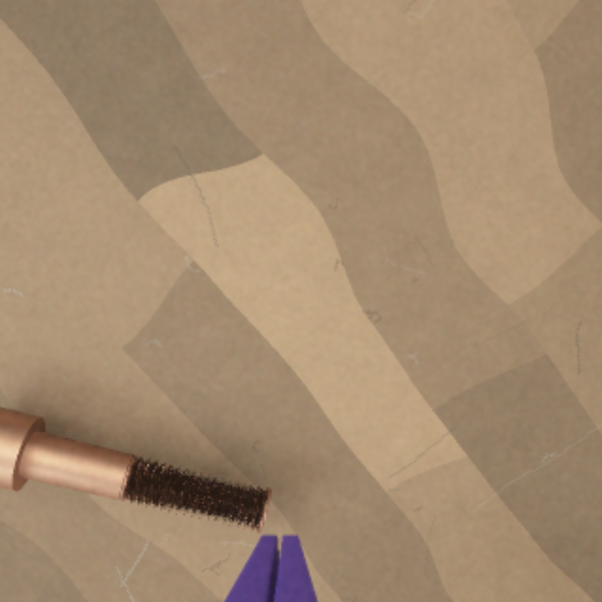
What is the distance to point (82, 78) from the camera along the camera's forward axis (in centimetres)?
14.8

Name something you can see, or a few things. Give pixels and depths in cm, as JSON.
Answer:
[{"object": "bolt", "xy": [99, 470], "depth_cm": 16.0}]

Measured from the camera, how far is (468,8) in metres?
0.140

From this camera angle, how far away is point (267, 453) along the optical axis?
17.3 centimetres

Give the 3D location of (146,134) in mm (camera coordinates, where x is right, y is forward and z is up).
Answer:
(-34, 150, 36)

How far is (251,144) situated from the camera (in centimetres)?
15.0

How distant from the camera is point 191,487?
0.531 ft

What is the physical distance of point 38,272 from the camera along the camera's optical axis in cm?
16.1

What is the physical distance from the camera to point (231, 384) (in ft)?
0.549

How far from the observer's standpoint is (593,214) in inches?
5.96
